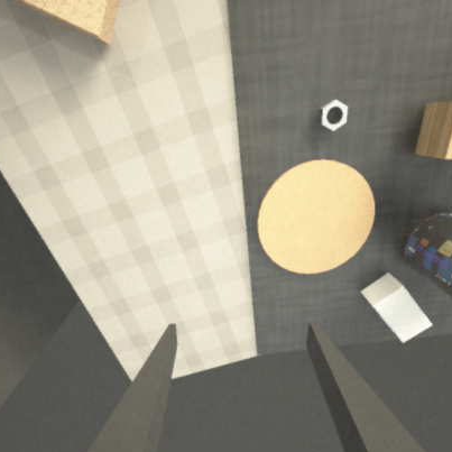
1. Tell me which way, left or right, the TCP should go for the block at (396, 307).
Right.
2. Project the fingertip-to-nut at (340, 119) vector onto the approach axis: how long is it (centimetres)? Roughly is fine. Don't use digits.
Nine centimetres.
3. To center the coaster at (315, 217) on the gripper's axis, what sideways and vertical motion is required (centimetres)? Roughly is fine. Don't use digits.
Six centimetres right, then four centimetres up.
